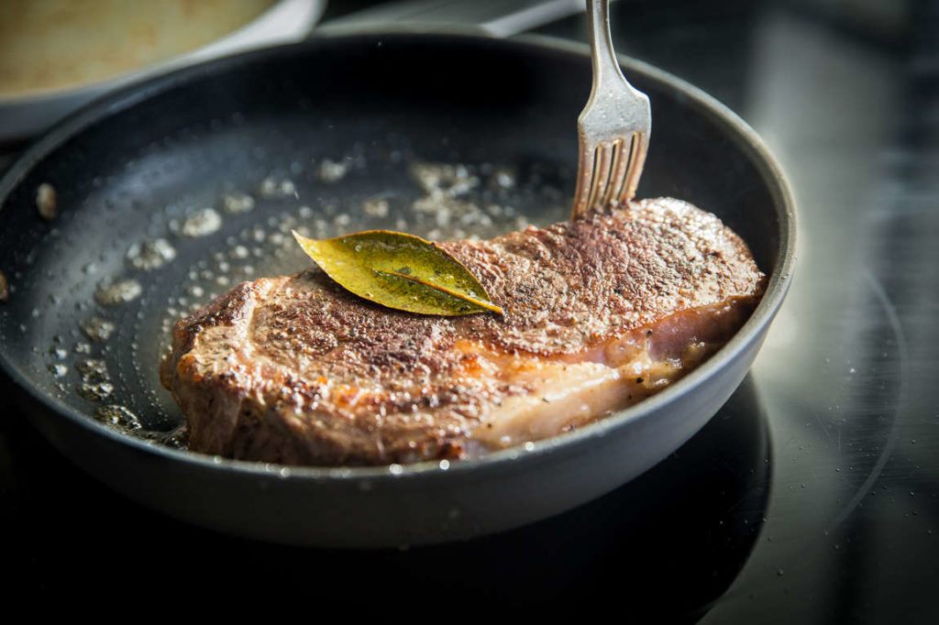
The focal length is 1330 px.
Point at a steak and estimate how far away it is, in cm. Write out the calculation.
Pixel: (466, 367)
Endpoints: (180, 404), (761, 278)
Span in pixels = √((761 − 180)² + (404 − 278)²) = 595 px
Real span ≈ 18.5 cm
Depth = focal length × real span / span in pixels = 1330 × 18.5 / 595 = 41.4 cm
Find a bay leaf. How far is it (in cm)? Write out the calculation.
Pixel: (400, 273)
Endpoints: (297, 241), (502, 309)
Span in pixels = √((502 − 297)² + (309 − 241)²) = 216 px
Real span ≈ 7.2 cm
Depth = focal length × real span / span in pixels = 1330 × 7.2 / 216 = 44.3 cm
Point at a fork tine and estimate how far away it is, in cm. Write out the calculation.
Pixel: (584, 178)
Endpoints: (579, 213), (588, 144)
Span in pixels = √((588 − 579)² + (213 − 144)²) = 70 px
Real span ≈ 2.5 cm
Depth = focal length × real span / span in pixels = 1330 × 2.5 / 70 = 47.5 cm
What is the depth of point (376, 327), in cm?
41.9
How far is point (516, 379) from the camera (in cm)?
40.0
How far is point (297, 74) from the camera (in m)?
0.586
